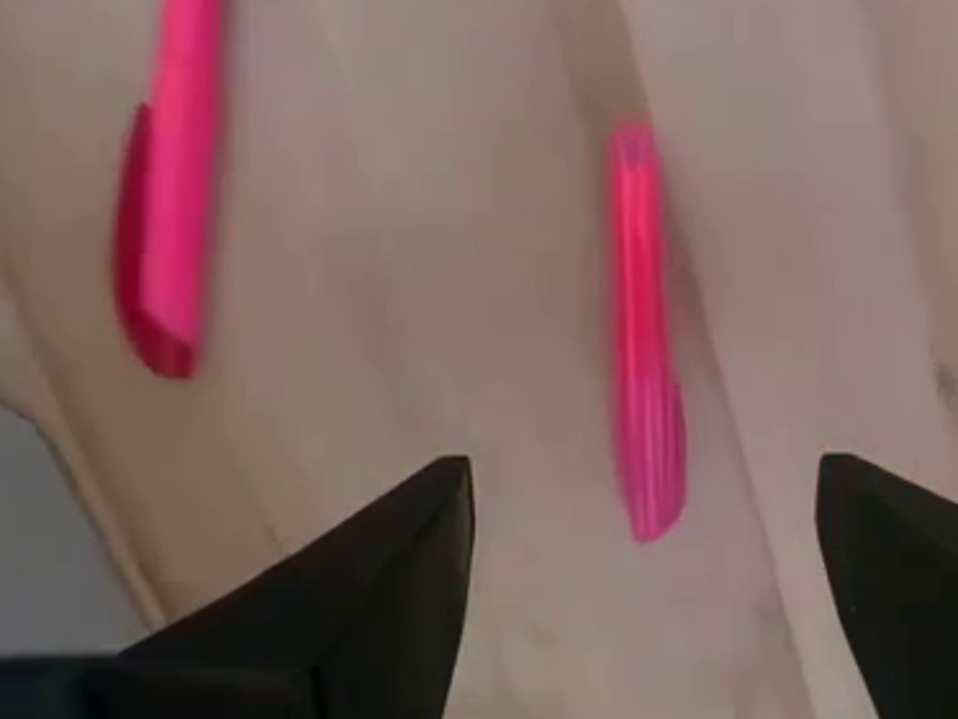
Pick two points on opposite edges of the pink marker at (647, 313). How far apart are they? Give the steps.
Physical size ≈ 8.8 cm
Edge pixels: (644, 126), (651, 540)
Apparent size = √((651 - 644)² + (540 - 126)²) = 414 px
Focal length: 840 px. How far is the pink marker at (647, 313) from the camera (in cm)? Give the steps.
Depth = focal length × physical size / apparent size = 840 × 8.8 / 414 = 17.9 cm
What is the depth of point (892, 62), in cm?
16.7
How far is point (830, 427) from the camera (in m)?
0.19
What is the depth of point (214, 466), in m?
0.18
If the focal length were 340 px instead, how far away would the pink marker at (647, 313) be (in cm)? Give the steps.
Depth = focal length × physical size / apparent size = 340 × 8.8 / 414 = 7.2 cm
